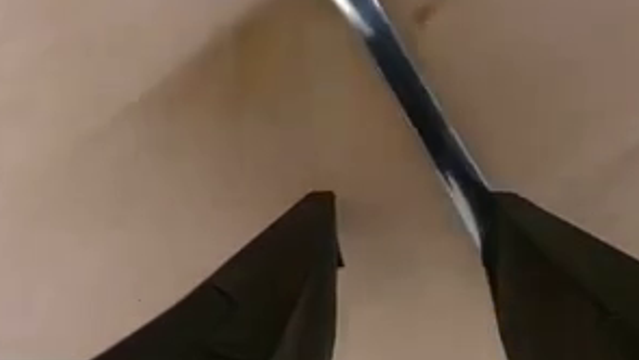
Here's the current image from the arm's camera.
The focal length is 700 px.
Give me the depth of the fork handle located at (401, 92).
10.1 centimeters.
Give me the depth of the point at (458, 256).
11.1 centimeters.
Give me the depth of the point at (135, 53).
10.0 centimeters.
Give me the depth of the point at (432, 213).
10.8 centimeters.
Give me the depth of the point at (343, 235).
11.0 centimeters.
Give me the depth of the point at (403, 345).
11.7 centimeters.
